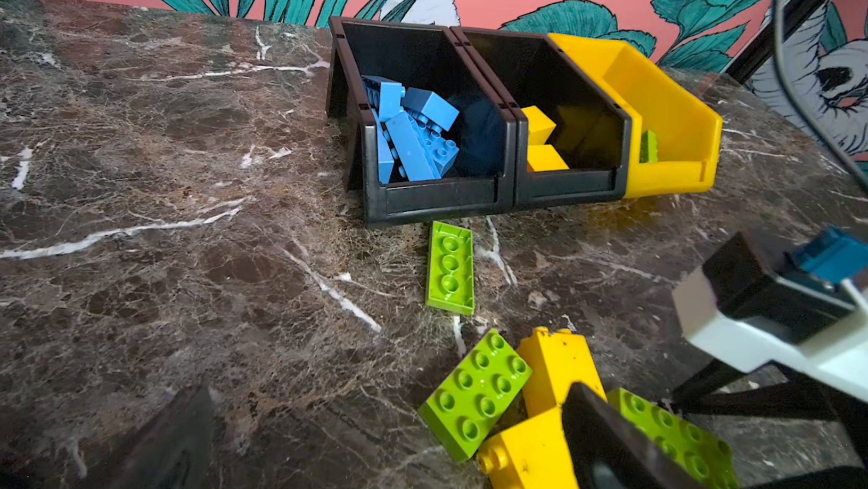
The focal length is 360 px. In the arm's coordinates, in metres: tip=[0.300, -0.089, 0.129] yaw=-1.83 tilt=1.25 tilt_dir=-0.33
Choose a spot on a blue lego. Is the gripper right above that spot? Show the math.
Blue lego: at (384, 91)
Spot straight below the gripper: (331, 484)
Gap right in the image ≈ 0.017 m
Gap up in the image ≈ 0.245 m
Image right, in the arm's axes = (cos(yaw), sin(yaw)) = (cos(-1.83), sin(-1.83)) = (-0.256, -0.967)
Image up, in the arm's axes = (-sin(yaw), cos(yaw)) = (0.967, -0.256)
Move = gap right × image right + gap up × image up = 0.017 × (-0.256, -0.967) + 0.245 × (0.967, -0.256) = (0.233, -0.079) m
New position = tip + move = (0.300, -0.089) + (0.233, -0.079) = (0.533, -0.168) m
Distance to move = √(0.233² + (-0.079)²) = 0.246 m
Lined up (within 0.02 m)? 0.246 ≥ 0.02, so no
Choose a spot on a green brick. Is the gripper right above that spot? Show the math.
Green brick: at (463, 409)
Spot straight below the gripper: (331, 484)
Gap right in the image ≈ 0.065 m
Gap up in the image ≈ 0.029 m
Image right, in the arm's axes = (cos(yaw), sin(yaw)) = (cos(-1.83), sin(-1.83)) = (-0.256, -0.967)
Image up, in the arm's axes = (-sin(yaw), cos(yaw)) = (0.967, -0.256)
Move = gap right × image right + gap up × image up = 0.065 × (-0.256, -0.967) + 0.029 × (0.967, -0.256) = (0.011, -0.070) m
New position = tip + move = (0.300, -0.089) + (0.011, -0.070) = (0.311, -0.159) m
Distance to move = √(0.011² + (-0.070)²) = 0.071 m
Lined up (within 0.02 m)? 0.071 ≥ 0.02, so no
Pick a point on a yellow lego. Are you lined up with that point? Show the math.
Yellow lego: at (540, 125)
Spot straight below the gripper: (331, 484)
Gap right in the image ≈ 0.179 m
Gap up in the image ≈ 0.268 m
Image right, in the arm's axes = (cos(yaw), sin(yaw)) = (cos(-1.83), sin(-1.83)) = (-0.256, -0.967)
Image up, in the arm's axes = (-sin(yaw), cos(yaw)) = (0.967, -0.256)
Move = gap right × image right + gap up × image up = 0.179 × (-0.256, -0.967) + 0.268 × (0.967, -0.256) = (0.213, -0.242) m
New position = tip + move = (0.300, -0.089) + (0.213, -0.242) = (0.513, -0.331) m
Distance to move = √(0.213² + (-0.242)²) = 0.322 m
Lined up (within 0.02 m)? 0.322 ≥ 0.02, so no
